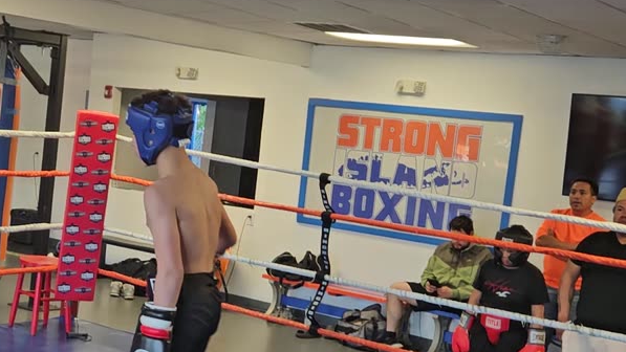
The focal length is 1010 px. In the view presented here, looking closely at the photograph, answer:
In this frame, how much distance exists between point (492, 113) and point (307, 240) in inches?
70.7

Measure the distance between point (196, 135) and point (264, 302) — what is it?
5.44ft

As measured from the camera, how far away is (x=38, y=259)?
15.4ft

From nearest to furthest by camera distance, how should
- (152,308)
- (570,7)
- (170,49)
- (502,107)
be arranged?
(152,308), (570,7), (502,107), (170,49)

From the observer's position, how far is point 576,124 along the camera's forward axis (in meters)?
7.01

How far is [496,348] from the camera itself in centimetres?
460

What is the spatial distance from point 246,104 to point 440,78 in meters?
1.83

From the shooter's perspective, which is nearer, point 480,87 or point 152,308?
point 152,308

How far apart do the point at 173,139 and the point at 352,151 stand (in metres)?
5.45

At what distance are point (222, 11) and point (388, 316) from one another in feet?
7.46

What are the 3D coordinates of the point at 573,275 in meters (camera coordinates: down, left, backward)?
(0.46, -1.19, -4.85)

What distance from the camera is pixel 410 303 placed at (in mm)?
6634

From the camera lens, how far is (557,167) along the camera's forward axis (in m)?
7.16

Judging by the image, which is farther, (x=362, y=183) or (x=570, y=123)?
(x=570, y=123)

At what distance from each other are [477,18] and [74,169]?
2352 millimetres

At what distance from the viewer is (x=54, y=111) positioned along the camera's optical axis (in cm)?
624

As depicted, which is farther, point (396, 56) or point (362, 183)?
point (396, 56)

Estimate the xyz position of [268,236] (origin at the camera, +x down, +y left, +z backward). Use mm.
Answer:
(497, 366, -8328)

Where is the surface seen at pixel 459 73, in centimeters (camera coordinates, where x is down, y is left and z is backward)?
(-73, -104, -750)

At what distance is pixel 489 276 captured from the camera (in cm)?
486

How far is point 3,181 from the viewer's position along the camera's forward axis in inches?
260

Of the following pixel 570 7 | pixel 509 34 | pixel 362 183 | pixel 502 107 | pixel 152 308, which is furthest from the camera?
pixel 502 107

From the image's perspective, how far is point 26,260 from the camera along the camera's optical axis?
4.66 m
